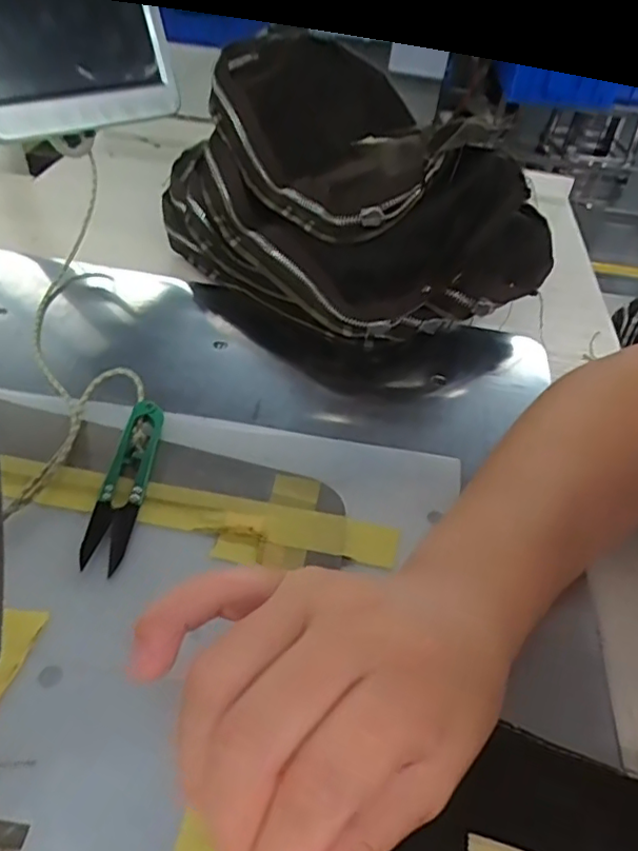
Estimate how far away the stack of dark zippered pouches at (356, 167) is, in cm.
47.9
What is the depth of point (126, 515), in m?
0.321
